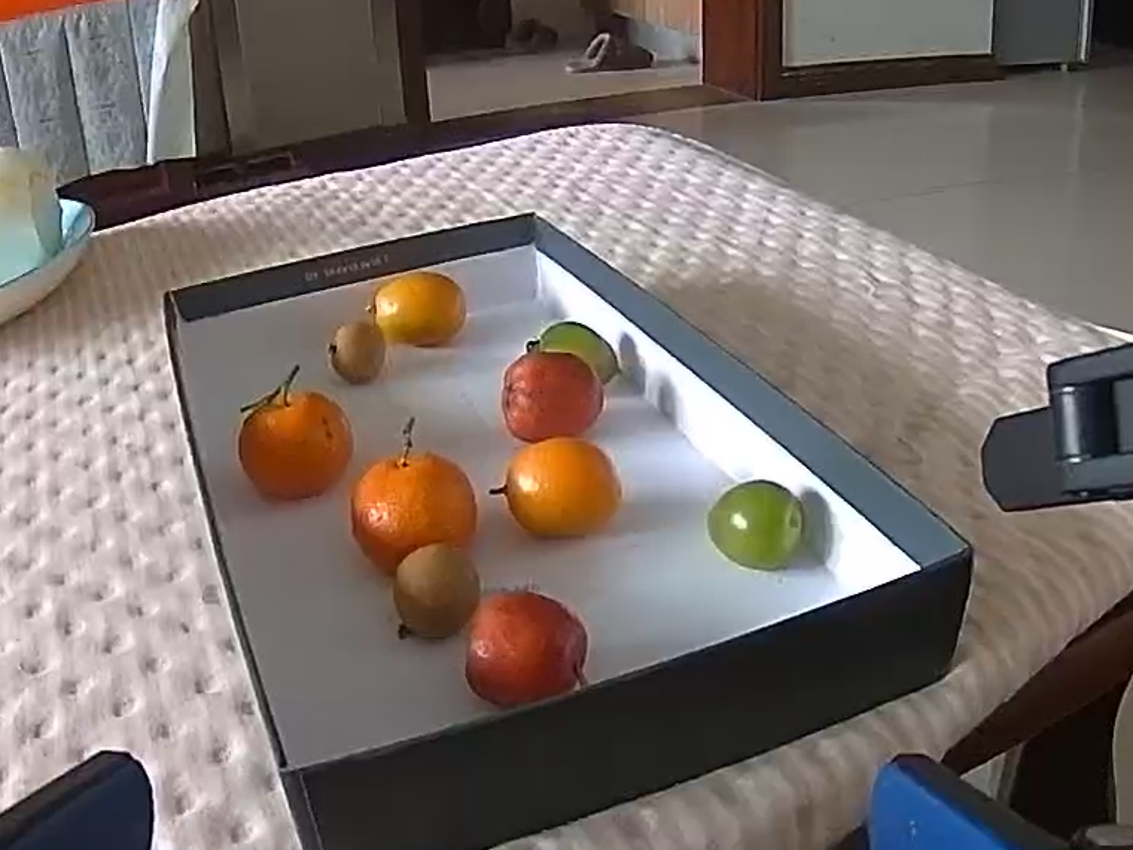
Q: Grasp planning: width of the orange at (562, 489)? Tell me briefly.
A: The width of the orange at (562, 489) is 0.033 meters.
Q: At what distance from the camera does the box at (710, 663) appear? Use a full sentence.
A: The distance between the lens and the box at (710, 663) is 0.237 meters.
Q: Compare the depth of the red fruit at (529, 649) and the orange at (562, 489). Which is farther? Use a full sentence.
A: When the red fruit at (529, 649) and the orange at (562, 489) are compared by camera distance, the farther is the orange.
